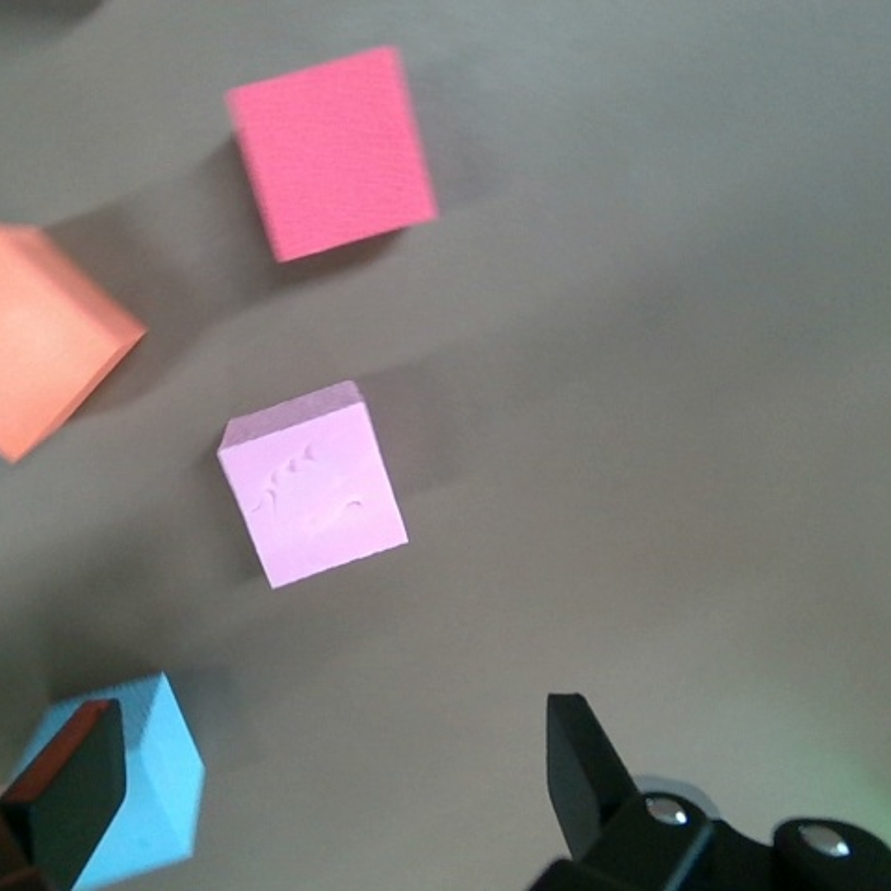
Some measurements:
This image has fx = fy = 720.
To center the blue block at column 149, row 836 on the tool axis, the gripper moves 9.0cm left and 12.7cm down.
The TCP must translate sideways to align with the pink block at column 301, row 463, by 2.0cm left.
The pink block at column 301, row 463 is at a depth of 28.5cm.
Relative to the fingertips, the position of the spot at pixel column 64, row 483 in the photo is higher.
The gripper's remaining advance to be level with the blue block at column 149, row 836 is 13.6cm.
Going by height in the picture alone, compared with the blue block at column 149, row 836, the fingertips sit higher.
